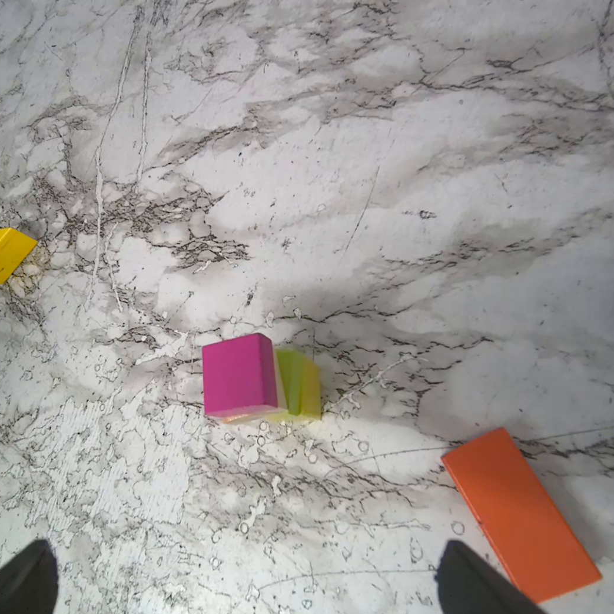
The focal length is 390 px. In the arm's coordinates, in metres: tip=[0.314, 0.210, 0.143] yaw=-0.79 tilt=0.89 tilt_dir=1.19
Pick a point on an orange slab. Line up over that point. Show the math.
Orange slab: pixel (520, 514)
Where the gripper would land: (354, 519)
Offset right in the image ≈ 0.071 m
Offset up in the image ≈ 0.005 m
Image right, in the arm's axes = (cos(yaw), sin(yaw)) = (cos(-0.79), sin(-0.79)) = (0.704, -0.710)
Image up, in the arm's axes = (-sin(yaw), cos(yaw)) = (0.710, 0.704)
Move = offset right × image right + offset up × image up = 0.071 × (0.704, -0.710) + 0.005 × (0.710, 0.704) = (0.054, -0.047) m
New position = tip + move = (0.314, 0.210) + (0.054, -0.047) = (0.368, 0.163) m
Distance to move = √(0.054² + (-0.047)²) = 0.072 m
Lined up already (within 0.02 m)? 0.072 ≥ 0.02, so no
